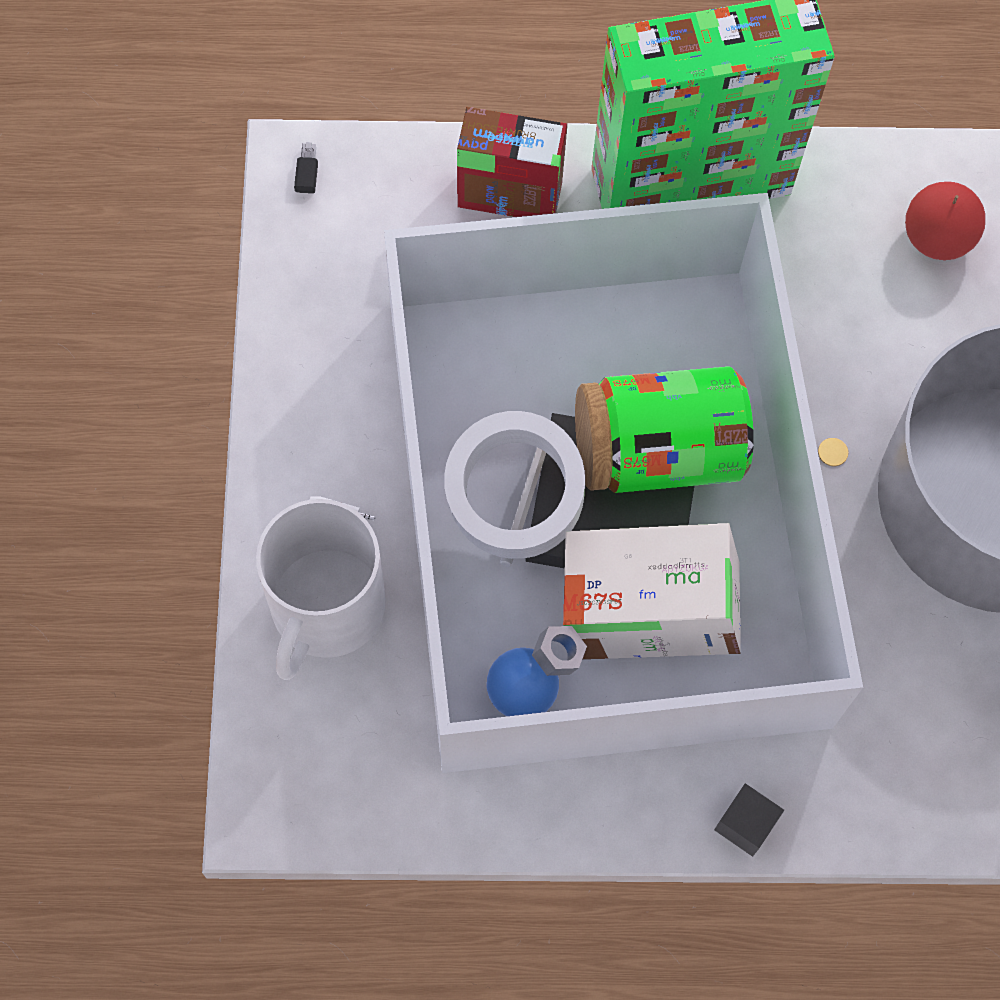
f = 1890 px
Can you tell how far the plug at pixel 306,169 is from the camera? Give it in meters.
1.60 meters
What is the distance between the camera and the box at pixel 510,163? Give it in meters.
1.52 meters
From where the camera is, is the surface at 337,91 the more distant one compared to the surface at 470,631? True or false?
true
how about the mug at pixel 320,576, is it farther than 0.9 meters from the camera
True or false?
true
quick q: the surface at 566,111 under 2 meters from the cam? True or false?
false
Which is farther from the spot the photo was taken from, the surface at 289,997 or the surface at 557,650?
the surface at 289,997
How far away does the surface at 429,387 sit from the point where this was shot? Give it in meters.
1.53 meters
